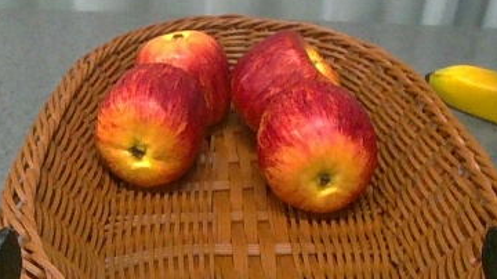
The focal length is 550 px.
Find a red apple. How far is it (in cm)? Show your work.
Position in the image: (195, 51)
Edges: (159, 36), (229, 95)
Size in pixels = √((229 - 159)² + (95 - 36)²) = 92 px
Actual size ≈ 6.2 cm
Depth = focal length · actual size / size in pixels = 550 · 6.2 / 92 = 37.1 cm
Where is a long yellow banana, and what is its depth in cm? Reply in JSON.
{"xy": [476, 91], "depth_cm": 44.6}
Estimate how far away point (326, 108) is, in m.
0.291
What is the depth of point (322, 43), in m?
0.416
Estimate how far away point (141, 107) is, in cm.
30.2
